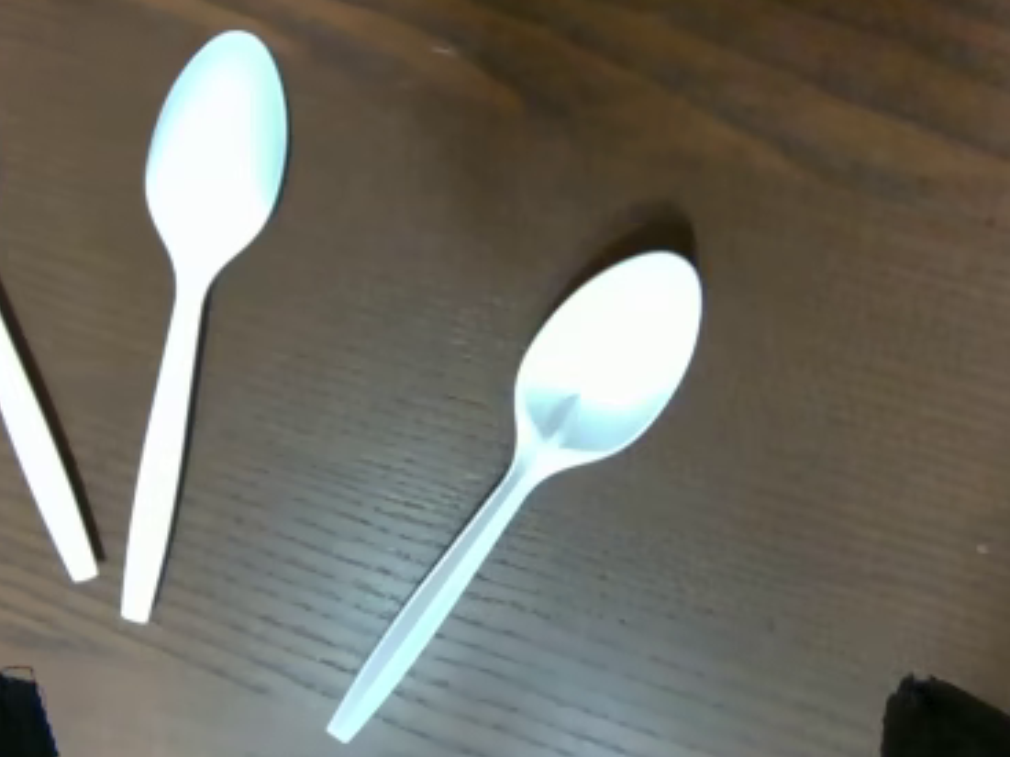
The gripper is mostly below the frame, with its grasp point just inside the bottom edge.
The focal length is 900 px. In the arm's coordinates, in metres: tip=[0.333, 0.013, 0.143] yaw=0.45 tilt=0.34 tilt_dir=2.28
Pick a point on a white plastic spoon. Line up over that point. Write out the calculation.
White plastic spoon: at (609, 353)
Where the gripper would land: (503, 463)
Offset right in the picture ≈ 0.026 m
Offset up in the picture ≈ 0.032 m
Picture right, in the arm's axes = (cos(yaw), sin(yaw)) = (cos(0.45), sin(0.45)) = (0.900, 0.435)
Picture up, in the arm's axes = (-sin(yaw), cos(yaw)) = (-0.435, 0.900)
Move = offset right · picture right + offset up · picture up = 0.026 · (0.900, 0.435) + 0.032 · (-0.435, 0.900) = (0.009, 0.040) m
New position = tip + move = (0.333, 0.013) + (0.009, 0.040) = (0.342, 0.053) m
Length of the move = √(0.009² + 0.040²) = 0.041 m
Lined up already (within 0.02 m)? 0.041 ≥ 0.02, so no
